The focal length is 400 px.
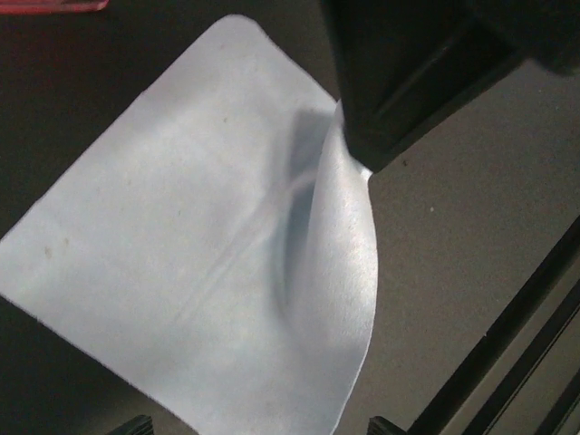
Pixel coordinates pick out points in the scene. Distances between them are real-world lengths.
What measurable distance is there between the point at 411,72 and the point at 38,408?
15.4 cm

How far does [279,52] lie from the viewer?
16.9cm

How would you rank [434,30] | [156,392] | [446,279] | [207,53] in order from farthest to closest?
[446,279] → [207,53] → [156,392] → [434,30]

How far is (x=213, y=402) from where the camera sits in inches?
5.63

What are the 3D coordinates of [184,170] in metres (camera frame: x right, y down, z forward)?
(-0.041, -0.018, 0.149)

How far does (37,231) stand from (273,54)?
11.5cm

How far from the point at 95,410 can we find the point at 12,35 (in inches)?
5.37

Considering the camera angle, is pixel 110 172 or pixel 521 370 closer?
pixel 110 172

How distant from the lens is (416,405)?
17.1 centimetres

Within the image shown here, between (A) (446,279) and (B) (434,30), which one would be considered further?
(A) (446,279)

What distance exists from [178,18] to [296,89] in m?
0.056

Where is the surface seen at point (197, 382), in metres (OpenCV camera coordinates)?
(-0.034, 0.061, 0.142)

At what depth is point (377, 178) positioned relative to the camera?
0.178 m

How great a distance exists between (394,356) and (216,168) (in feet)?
0.357

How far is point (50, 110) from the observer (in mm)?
136

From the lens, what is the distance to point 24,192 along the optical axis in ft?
0.426

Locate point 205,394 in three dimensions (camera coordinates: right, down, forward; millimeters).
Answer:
(-31, 65, 142)

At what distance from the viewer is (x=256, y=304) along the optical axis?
0.501 ft

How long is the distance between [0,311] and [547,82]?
0.899 ft

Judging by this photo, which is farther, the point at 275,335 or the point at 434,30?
the point at 275,335

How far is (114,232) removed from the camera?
13.8cm

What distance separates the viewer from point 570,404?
198mm

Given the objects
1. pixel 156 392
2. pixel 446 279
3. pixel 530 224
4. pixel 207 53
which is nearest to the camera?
pixel 156 392
